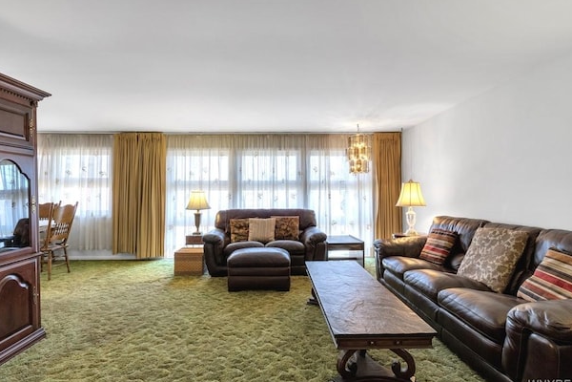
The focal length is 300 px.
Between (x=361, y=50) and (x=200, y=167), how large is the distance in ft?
12.5

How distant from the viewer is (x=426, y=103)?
3.91 m

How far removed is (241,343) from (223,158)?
3643mm

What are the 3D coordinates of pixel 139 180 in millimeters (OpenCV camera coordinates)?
(-2605, -177, 5326)

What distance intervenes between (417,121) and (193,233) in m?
4.06

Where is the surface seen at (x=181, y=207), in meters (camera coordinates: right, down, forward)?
(-1.90, 0.30, 5.46)

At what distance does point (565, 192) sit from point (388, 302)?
181cm

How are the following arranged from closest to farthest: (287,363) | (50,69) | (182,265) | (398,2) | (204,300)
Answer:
(398,2) < (287,363) < (50,69) < (204,300) < (182,265)

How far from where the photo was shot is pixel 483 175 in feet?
11.5

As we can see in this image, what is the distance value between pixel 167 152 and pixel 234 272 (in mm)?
2914

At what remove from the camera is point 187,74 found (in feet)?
9.23

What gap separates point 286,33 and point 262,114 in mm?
2180

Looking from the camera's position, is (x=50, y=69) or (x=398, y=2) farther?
(x=50, y=69)

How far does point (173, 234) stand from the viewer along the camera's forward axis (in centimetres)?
544

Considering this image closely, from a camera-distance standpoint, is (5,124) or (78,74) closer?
(5,124)

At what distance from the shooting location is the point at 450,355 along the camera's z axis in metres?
2.25

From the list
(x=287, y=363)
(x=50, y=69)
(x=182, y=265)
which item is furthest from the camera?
(x=182, y=265)

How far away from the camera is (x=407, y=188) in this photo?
14.1ft

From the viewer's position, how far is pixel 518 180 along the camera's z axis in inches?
119

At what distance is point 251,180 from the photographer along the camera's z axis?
5.49 metres

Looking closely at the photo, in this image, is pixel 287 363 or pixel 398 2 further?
pixel 287 363

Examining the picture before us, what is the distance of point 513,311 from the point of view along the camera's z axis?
1725mm

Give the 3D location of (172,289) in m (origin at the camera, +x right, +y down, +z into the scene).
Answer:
(-1.42, 1.23, 3.73)
